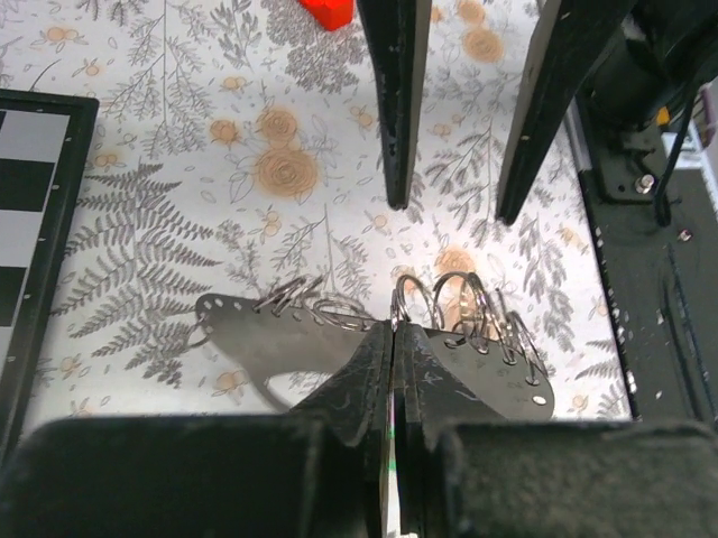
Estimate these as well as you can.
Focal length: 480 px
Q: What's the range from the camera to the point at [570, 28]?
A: I'd estimate 3.8 in.
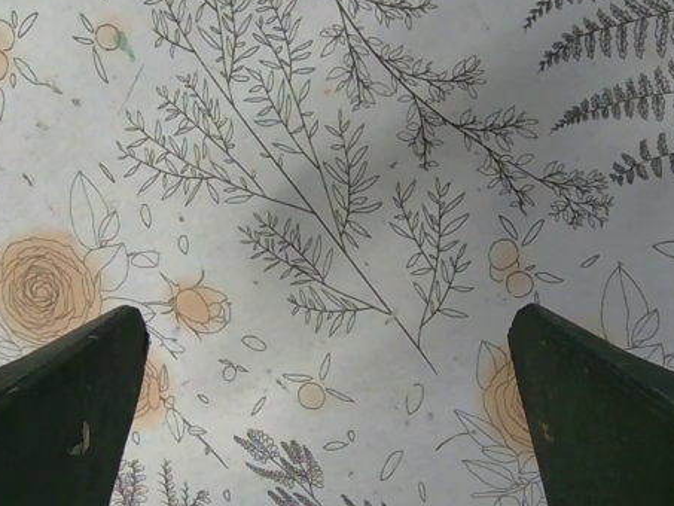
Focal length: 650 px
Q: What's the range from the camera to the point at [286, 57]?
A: I'd estimate 7.6 in.
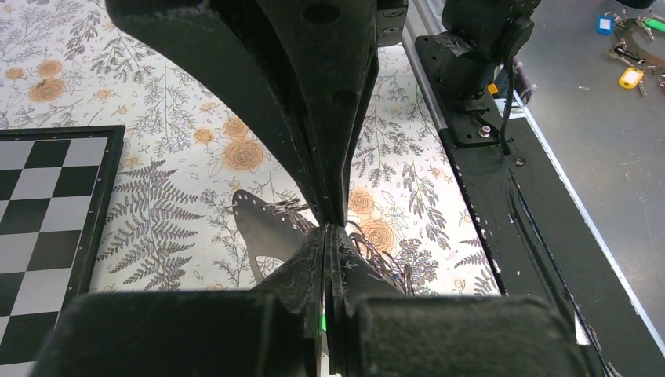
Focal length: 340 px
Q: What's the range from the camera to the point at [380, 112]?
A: I'd estimate 16.8 in.
